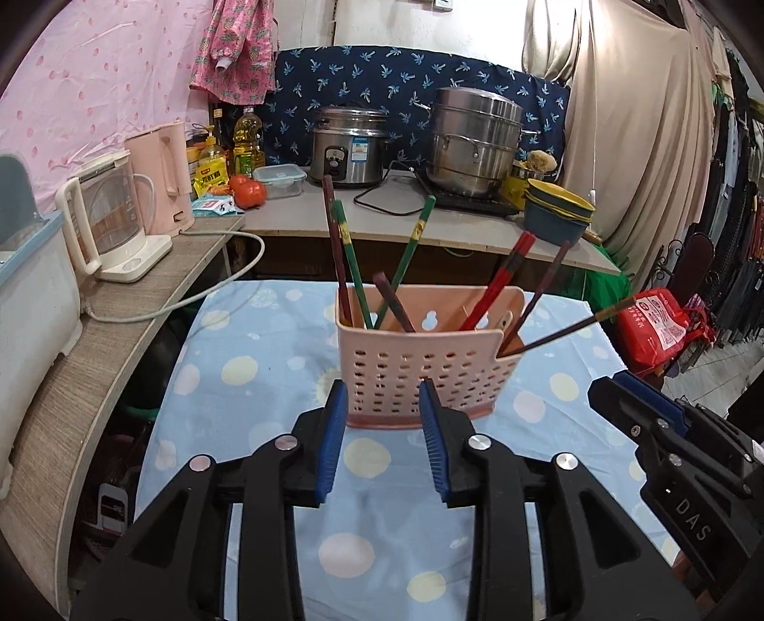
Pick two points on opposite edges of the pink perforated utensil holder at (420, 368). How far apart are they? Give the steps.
True size ≈ 13.8 cm
Edge pixels: (340, 362), (498, 349)
Apparent size = √((498 - 340)² + (362 - 349)²) = 159 px
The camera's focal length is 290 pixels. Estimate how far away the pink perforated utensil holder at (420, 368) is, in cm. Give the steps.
Depth = focal length · true size / apparent size = 290 · 13.8 / 159 = 25.2 cm
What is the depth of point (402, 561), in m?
0.19
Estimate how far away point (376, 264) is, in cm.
77.8
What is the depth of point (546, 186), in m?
0.78
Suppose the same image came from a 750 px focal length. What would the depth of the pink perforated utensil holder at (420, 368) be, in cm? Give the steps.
Depth = focal length · true size / apparent size = 750 · 13.8 / 159 = 65.1 cm
